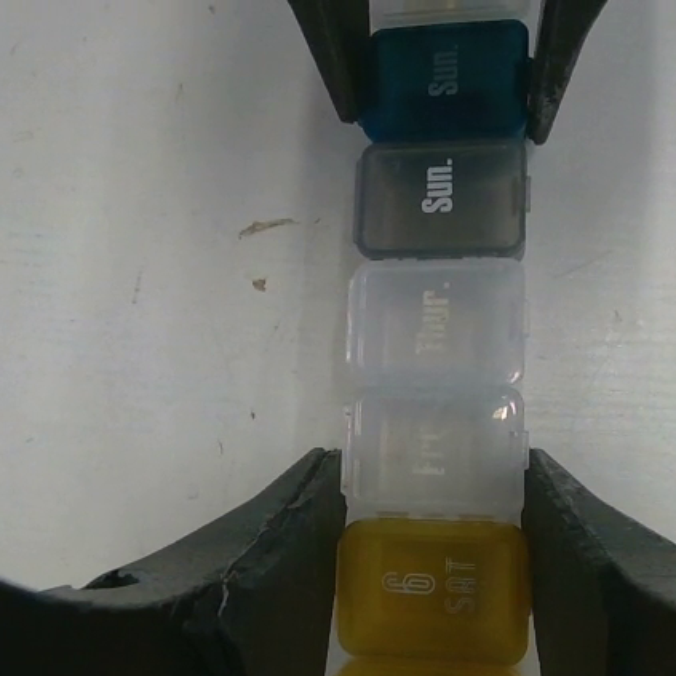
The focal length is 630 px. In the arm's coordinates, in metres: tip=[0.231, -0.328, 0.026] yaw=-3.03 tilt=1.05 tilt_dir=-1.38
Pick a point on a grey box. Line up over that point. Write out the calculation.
Grey box: pixel (451, 198)
Where the gripper would land: (432, 465)
Gap right in the image ~ 0.008 m
Gap up in the image ~ 0.059 m
Image right, in the arm's axes = (cos(yaw), sin(yaw)) = (cos(-3.03), sin(-3.03)) = (-0.994, -0.111)
Image up, in the arm's axes = (-sin(yaw), cos(yaw)) = (0.111, -0.994)
Move = gap right * image right + gap up * image up = 0.008 * (-0.994, -0.111) + 0.059 * (0.111, -0.994) = (-0.001, -0.060) m
Goal = tip + move = (0.231, -0.328) + (-0.001, -0.060) = (0.230, -0.388) m
Length of the move = sqrt((-0.001)**2 + (-0.060)**2) = 0.060 m
Lined up before the move (within 0.02 m)? 0.060 >= 0.02, so no
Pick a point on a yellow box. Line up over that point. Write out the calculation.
Yellow box: pixel (429, 590)
Where the gripper would land: (432, 465)
Gap right in the image ~ 0.002 m
Gap up in the image ~ -0.026 m
Image right, in the arm's axes = (cos(yaw), sin(yaw)) = (cos(-3.03), sin(-3.03)) = (-0.994, -0.111)
Image up, in the arm's axes = (-sin(yaw), cos(yaw)) = (0.111, -0.994)
Move = gap right * image right + gap up * image up = 0.002 * (-0.994, -0.111) + (-0.026) * (0.111, -0.994) = (-0.005, 0.026) m
Goal = tip + move = (0.231, -0.328) + (-0.005, 0.026) = (0.226, -0.302) m
Length of the move = sqrt((-0.005)**2 + 0.026**2) = 0.026 m
Lined up before the move (within 0.02 m)? 0.026 >= 0.02, so no
